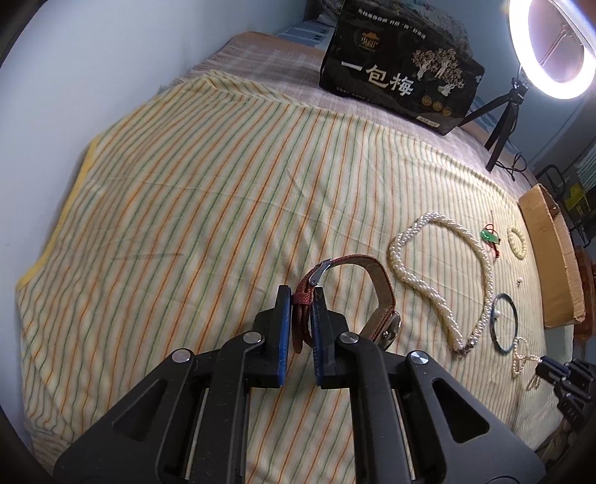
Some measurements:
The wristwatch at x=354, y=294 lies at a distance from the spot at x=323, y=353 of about 8 cm.
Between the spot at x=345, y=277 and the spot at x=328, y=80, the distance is 27 cm.
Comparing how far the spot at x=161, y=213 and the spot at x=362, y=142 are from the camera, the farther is the spot at x=362, y=142.
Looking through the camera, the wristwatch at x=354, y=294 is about 15 cm away.
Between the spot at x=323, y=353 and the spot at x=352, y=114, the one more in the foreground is the spot at x=323, y=353.
